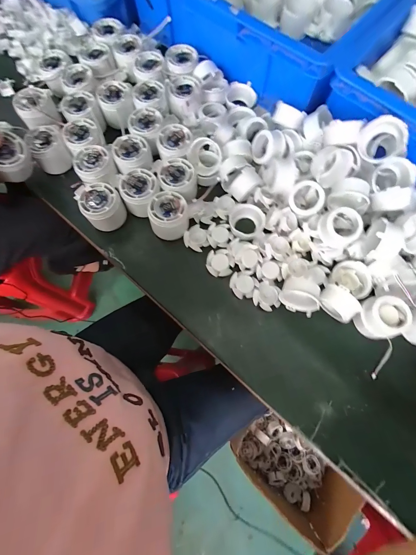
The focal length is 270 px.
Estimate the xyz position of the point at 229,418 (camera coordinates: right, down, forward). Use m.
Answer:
(0.042, 0.274, 0.516)

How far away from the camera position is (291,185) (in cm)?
38.8

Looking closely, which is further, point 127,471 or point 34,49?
point 34,49

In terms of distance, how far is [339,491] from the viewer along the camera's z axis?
2.952 ft

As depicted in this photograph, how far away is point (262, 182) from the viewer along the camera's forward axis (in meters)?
0.434

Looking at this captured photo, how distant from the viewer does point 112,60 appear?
463 mm

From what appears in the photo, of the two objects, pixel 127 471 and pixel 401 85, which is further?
pixel 401 85

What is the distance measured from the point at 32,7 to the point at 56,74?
0.759ft

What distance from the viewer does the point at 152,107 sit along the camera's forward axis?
43.4cm

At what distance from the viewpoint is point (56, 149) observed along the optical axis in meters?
0.410

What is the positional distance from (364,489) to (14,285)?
2.895 feet

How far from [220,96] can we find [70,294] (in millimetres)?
852

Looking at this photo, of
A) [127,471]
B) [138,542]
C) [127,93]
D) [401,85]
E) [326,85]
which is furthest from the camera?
[127,93]

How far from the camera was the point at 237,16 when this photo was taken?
385mm

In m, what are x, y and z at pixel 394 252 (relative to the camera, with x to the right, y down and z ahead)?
(0.234, -0.031, 0.334)

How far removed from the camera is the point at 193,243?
1.325 ft

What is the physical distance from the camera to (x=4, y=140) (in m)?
0.373

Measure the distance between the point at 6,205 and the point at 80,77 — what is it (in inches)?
12.75

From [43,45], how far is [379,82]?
1.957ft

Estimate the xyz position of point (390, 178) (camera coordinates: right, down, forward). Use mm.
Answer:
(272, -147, 395)

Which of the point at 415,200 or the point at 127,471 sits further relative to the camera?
the point at 415,200

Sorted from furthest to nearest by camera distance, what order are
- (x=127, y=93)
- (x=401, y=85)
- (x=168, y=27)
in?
(x=168, y=27), (x=127, y=93), (x=401, y=85)

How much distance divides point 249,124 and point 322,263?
254mm
